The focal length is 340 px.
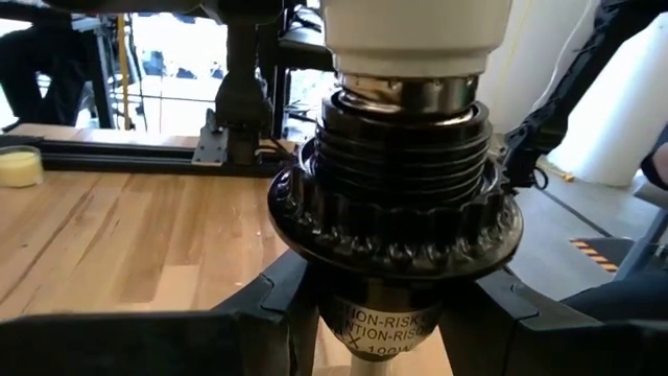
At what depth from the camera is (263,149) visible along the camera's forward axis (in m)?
0.653

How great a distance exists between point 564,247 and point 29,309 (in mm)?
2479

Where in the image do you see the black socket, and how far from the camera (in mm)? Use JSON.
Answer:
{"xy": [395, 179], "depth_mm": 67}

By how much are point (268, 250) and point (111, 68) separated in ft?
7.135

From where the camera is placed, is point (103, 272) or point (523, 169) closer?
point (103, 272)

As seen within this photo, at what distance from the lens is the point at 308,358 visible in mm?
81

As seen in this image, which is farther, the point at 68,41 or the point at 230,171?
the point at 68,41

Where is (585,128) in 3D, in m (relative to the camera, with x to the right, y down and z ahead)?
(2.343, -0.593, 3.160)

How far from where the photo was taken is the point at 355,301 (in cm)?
8.0

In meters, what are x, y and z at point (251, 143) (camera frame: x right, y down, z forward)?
(-0.150, -0.084, 0.591)

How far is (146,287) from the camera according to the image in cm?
36.3

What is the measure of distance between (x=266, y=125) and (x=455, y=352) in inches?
21.86

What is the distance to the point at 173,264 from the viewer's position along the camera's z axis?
398mm

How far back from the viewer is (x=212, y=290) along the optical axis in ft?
1.227

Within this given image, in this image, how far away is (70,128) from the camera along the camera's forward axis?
647 mm

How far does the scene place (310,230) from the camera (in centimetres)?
7.3

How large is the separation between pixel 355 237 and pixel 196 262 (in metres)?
0.387

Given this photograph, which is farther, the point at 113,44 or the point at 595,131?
the point at 595,131
